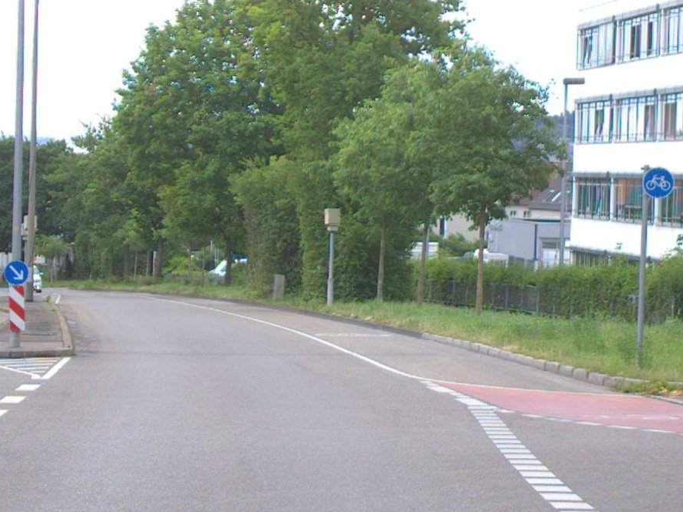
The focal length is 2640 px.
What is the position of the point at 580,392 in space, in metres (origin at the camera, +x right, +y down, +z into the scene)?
(2.94, 1.67, 32.57)

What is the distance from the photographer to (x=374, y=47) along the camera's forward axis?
262 ft

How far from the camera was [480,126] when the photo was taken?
5888 centimetres

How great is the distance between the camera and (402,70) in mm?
80102

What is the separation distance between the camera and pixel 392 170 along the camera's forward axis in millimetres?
67983

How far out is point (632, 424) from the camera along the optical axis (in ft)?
86.8

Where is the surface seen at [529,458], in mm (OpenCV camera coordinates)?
(1516, 1619, 21364)

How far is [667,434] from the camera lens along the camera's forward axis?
25.1 m

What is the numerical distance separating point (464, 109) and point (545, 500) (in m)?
43.0

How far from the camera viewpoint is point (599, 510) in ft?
54.9

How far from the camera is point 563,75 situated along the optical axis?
59114 mm

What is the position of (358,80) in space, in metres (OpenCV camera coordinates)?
(0.50, -5.27, 80.14)

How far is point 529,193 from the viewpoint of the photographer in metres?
59.6
